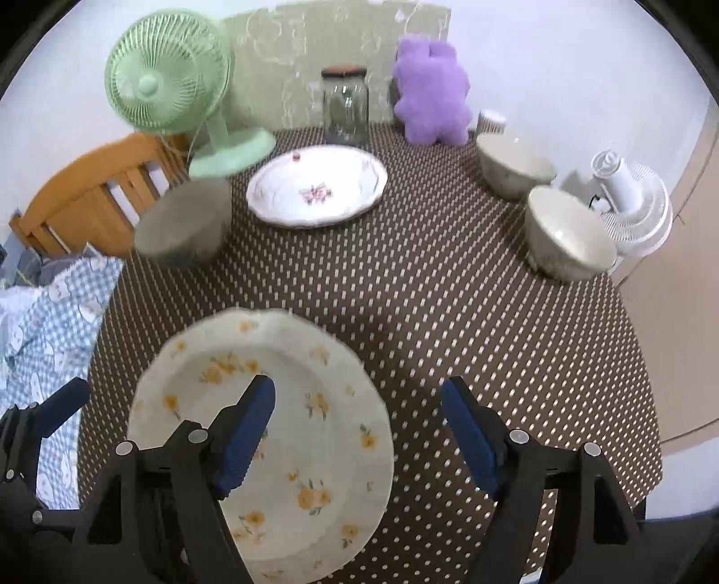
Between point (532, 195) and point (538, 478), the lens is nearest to point (538, 478).
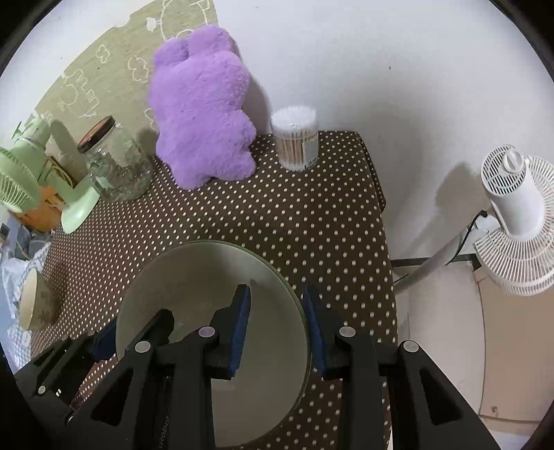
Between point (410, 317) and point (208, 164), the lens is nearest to point (208, 164).
